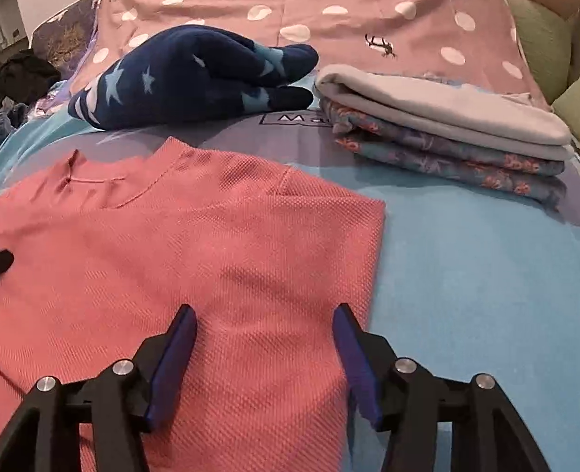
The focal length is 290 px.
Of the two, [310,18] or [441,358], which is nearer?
[441,358]

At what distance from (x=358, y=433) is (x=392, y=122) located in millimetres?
164

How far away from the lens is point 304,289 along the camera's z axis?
11.8cm

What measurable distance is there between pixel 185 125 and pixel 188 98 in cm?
4.1

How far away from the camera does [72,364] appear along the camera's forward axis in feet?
0.317

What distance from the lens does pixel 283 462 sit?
2.84 inches

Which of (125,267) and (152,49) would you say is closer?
(125,267)

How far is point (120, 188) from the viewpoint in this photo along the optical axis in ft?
0.571

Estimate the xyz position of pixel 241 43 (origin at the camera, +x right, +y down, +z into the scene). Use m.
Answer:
(-0.043, -0.186, 0.228)

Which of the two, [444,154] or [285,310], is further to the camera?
[444,154]

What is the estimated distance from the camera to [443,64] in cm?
52.2

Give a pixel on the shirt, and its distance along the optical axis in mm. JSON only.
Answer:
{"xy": [178, 239], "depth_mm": 141}

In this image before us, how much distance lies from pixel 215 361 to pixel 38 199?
23.0cm

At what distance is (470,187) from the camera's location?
16.9 cm

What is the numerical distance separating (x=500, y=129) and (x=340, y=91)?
0.388ft

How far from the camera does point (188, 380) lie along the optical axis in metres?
0.093

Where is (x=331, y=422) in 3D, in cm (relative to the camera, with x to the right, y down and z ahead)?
(1.5, 6.4, 8.2)

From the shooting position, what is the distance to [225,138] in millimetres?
218
